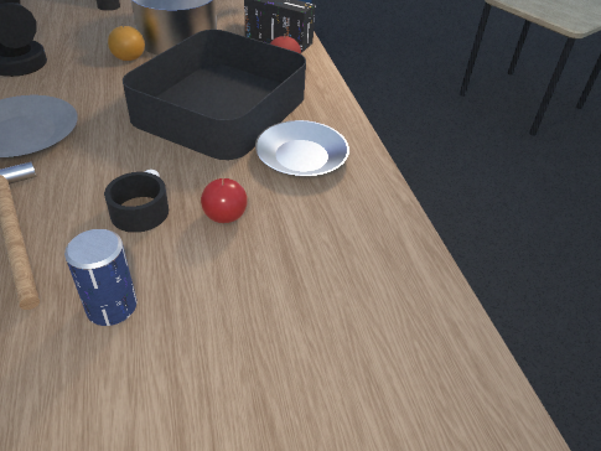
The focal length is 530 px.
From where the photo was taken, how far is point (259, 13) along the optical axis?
50.52 inches

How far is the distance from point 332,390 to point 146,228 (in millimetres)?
386

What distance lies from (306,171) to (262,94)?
0.282 metres

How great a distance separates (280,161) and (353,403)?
477 mm

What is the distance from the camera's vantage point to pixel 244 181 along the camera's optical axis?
3.055 ft

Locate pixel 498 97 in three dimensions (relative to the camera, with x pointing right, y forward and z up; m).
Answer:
(0.924, 2.414, 0.598)

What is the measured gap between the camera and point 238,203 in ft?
2.679

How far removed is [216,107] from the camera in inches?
43.08

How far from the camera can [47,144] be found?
3.135ft

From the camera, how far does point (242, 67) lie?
1206 millimetres

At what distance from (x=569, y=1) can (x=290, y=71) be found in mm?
1568

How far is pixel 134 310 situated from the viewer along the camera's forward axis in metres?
0.719

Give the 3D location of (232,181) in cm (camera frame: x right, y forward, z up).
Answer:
(-10.8, 83.0, 7.0)

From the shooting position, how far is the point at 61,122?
3.335 feet

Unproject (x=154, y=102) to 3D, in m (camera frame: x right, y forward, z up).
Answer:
(-0.268, 0.959, 0.226)

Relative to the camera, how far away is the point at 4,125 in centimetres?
100.7
